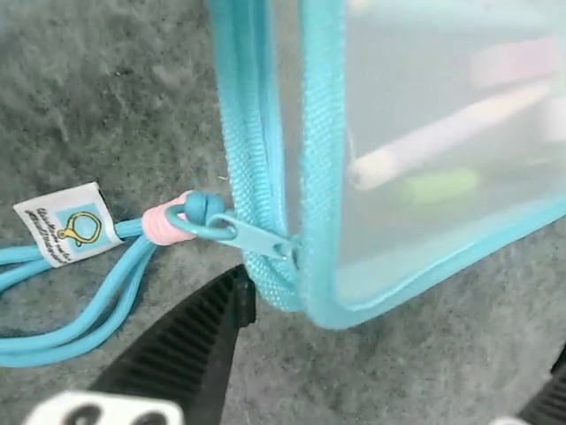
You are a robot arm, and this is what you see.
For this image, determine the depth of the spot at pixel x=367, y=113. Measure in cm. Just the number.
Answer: 18.6
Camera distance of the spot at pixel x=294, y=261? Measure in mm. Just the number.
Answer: 117
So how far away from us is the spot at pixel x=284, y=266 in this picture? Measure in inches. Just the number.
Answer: 4.6
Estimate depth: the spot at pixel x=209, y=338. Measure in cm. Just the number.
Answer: 9.6
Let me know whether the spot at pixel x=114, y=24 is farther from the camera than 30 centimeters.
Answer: no
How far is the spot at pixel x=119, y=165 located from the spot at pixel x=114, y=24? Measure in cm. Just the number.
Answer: 5.5
